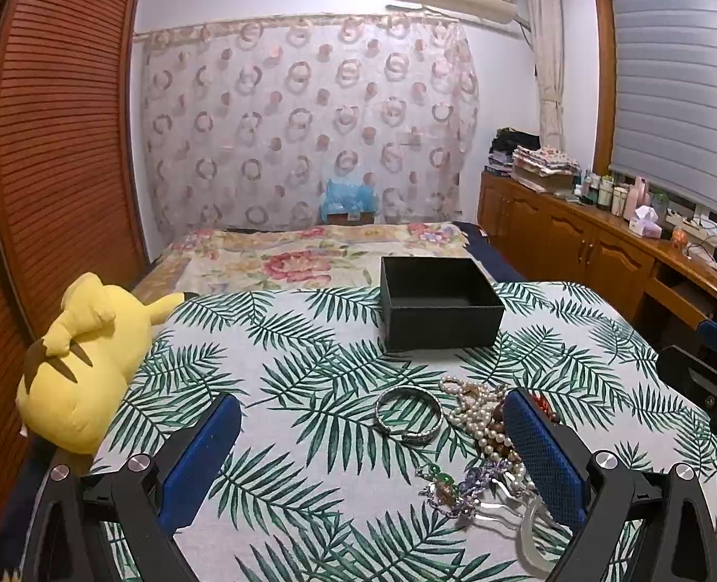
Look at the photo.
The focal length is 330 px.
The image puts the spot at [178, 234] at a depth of 2093 millimeters.
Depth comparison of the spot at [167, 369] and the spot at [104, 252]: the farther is the spot at [104, 252].
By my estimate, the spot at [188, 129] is 1769 millimeters from the camera.
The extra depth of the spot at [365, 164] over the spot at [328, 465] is 1875 millimeters.
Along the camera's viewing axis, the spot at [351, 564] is 160 millimeters out.
